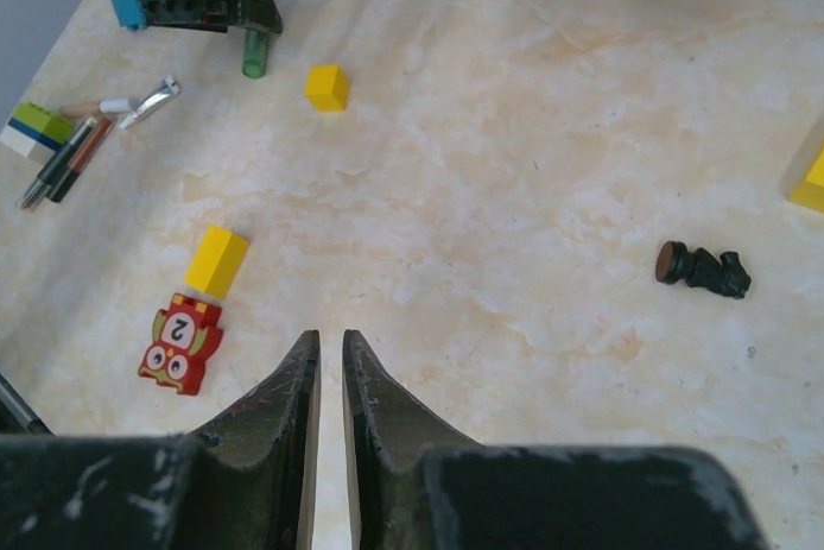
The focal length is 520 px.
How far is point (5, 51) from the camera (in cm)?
62.0
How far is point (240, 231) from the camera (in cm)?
41.6
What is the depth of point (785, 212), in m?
0.273
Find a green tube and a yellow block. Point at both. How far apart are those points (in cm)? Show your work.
Green tube: at (255, 38), depth ≈ 44.8 cm
Yellow block: at (221, 252), depth ≈ 38.7 cm
Gap in the image plane ≈ 19.0 cm
Depth gap = 44.8 - 38.7 = 6.1 cm
Distance = √(gap in the image plane² + depth gap²) = √(19.0² + 6.1²) = 20.0 cm
